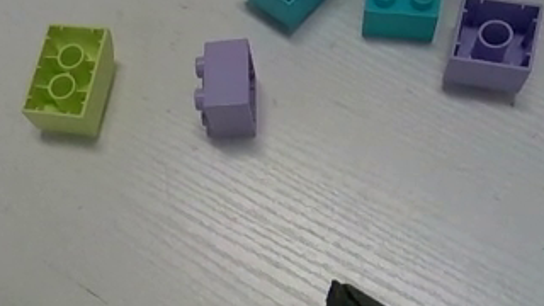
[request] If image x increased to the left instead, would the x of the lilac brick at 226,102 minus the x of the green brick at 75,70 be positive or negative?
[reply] Negative
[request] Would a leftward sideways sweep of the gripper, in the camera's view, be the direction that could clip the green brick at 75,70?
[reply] Yes
